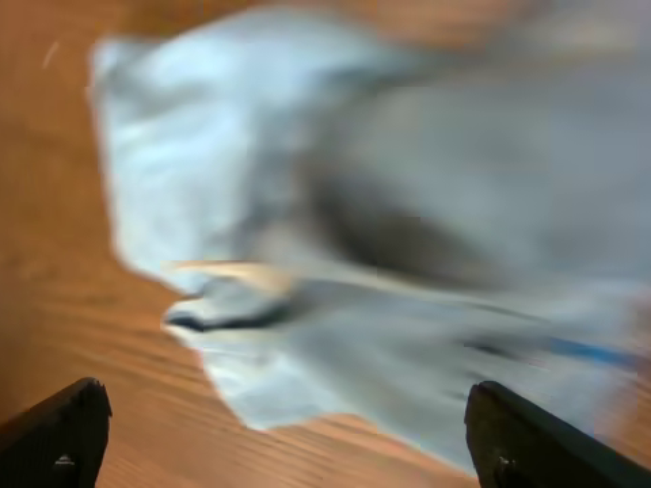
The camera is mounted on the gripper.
From where the picture was taken, the point at x=7, y=182 is about 26 cm away.
In this image, the depth of the point at x=384, y=56 is roughly 18 cm.
Taking depth into account, the point at x=545, y=193 and the point at x=288, y=339 are 14 cm apart.
